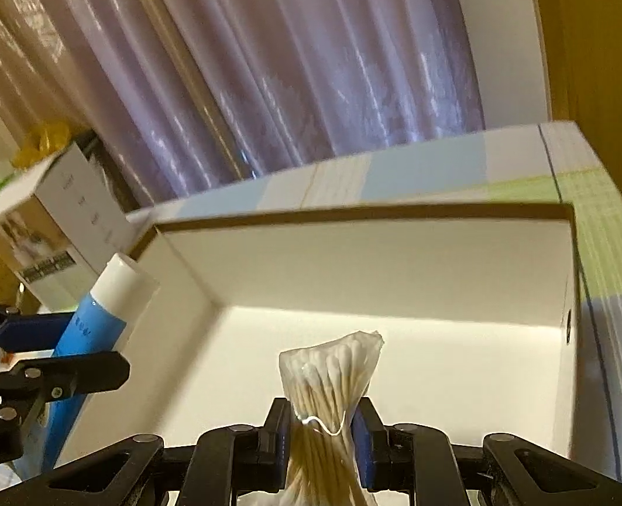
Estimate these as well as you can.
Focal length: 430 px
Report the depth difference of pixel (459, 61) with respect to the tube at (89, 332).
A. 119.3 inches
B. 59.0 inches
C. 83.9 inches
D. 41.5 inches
D

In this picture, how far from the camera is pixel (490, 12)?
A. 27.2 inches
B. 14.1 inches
A

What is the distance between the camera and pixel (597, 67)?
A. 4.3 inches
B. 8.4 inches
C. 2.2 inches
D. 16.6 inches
D

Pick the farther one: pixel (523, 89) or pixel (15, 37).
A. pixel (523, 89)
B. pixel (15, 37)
B

